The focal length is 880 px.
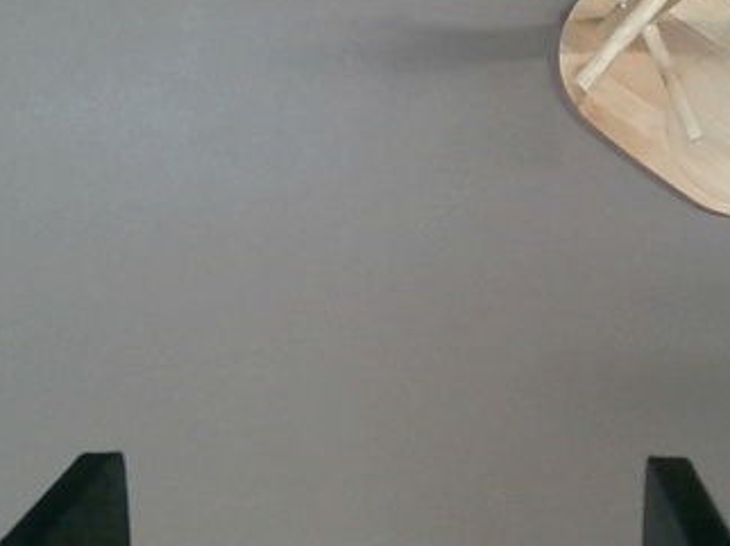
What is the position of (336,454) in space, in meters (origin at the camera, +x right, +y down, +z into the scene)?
(-0.020, 0.133, 0.679)

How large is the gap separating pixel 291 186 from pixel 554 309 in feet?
0.707

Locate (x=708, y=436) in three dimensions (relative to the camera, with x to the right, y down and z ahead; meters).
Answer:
(0.254, 0.120, 0.646)

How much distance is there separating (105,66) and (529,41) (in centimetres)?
31.9

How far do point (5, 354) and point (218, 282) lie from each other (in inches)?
6.81

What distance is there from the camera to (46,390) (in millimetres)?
699

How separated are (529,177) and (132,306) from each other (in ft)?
1.027

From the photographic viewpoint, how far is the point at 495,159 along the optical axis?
641mm

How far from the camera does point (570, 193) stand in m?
0.638

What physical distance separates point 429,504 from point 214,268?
238mm

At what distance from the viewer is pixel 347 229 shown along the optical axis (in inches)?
25.97

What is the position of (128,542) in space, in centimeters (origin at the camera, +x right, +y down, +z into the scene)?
(-4.2, 4.8, 16.7)

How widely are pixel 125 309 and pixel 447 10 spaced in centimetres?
33.0

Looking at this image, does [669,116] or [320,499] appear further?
[320,499]

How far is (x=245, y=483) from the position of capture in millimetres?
689

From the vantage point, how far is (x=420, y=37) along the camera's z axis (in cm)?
63.8

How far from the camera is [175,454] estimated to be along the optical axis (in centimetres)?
69.3

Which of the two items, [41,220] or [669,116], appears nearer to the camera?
[669,116]

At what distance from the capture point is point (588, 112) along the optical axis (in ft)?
2.032

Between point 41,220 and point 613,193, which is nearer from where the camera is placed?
point 613,193

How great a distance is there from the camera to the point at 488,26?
0.631m
